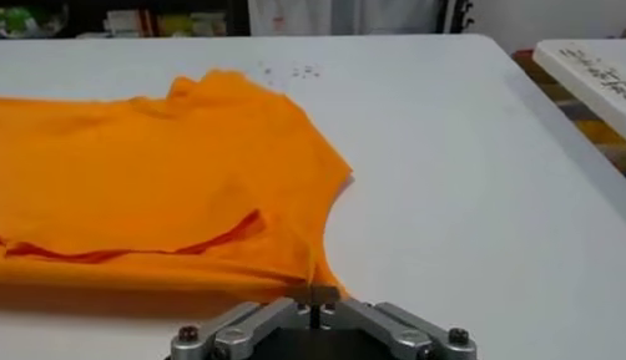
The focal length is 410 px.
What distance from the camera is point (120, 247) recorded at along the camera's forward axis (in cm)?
26.9

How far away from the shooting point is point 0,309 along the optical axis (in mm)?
245

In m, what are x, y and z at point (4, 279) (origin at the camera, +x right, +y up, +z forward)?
(-0.198, -0.064, 0.247)

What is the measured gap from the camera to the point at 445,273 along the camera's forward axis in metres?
0.276

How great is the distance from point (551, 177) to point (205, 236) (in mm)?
296

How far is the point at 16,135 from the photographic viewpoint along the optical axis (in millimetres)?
412

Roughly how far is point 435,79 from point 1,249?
489 mm

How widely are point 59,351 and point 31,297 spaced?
0.170 ft

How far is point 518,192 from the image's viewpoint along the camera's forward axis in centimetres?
34.5

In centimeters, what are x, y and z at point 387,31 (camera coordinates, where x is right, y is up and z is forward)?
(33.1, 66.5, 187.6)

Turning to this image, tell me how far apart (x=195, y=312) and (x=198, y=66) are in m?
0.419

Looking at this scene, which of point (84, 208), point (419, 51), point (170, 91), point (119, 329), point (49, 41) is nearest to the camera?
point (119, 329)

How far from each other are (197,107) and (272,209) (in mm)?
205

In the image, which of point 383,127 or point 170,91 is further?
point 170,91

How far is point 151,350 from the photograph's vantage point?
0.737 ft

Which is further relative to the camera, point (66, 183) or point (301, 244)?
point (66, 183)

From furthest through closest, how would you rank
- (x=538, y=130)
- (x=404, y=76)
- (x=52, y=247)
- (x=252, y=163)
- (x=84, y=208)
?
1. (x=404, y=76)
2. (x=538, y=130)
3. (x=252, y=163)
4. (x=84, y=208)
5. (x=52, y=247)

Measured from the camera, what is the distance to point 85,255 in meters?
0.261

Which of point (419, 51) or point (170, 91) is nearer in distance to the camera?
point (170, 91)

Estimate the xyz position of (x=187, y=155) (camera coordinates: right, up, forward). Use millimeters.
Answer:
(-119, 23, 382)

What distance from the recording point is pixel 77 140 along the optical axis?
16.05 inches

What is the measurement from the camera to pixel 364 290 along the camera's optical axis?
264mm

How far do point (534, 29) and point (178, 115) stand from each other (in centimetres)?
187.8
